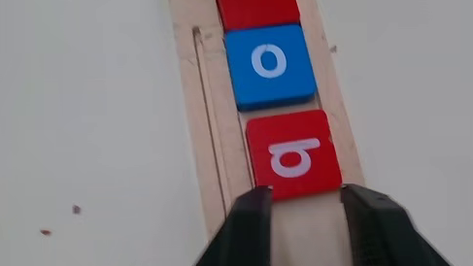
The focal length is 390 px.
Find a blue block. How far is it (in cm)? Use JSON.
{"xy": [270, 67], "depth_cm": 13.5}
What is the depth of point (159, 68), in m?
0.15
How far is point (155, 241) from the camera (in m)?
0.13
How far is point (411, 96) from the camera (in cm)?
15.3
